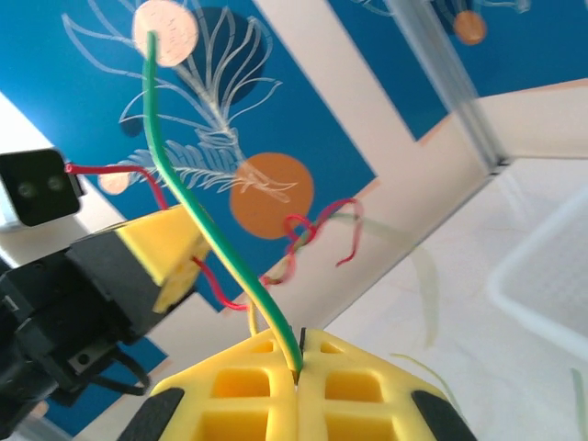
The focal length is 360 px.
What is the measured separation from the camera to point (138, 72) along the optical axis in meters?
0.583

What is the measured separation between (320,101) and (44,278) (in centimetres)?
57.2

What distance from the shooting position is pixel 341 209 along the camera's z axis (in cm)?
71.6

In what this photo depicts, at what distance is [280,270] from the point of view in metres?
0.705

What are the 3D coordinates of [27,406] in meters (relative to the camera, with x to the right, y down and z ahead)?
(-0.193, 0.135, 0.260)

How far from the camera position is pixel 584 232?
368 millimetres

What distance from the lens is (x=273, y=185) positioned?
2.204ft

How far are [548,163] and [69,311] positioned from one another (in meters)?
0.729

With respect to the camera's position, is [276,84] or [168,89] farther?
[276,84]

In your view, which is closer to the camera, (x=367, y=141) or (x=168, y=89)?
(x=168, y=89)

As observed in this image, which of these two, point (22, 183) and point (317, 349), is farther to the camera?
point (22, 183)

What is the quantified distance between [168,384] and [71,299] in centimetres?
15.9

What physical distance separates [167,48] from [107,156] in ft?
0.671

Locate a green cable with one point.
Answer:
(197,220)

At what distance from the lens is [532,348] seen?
0.391m

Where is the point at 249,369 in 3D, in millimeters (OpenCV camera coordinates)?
(-9, 30, 72)

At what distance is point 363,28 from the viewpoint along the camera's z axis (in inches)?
26.10

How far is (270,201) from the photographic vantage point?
0.676m
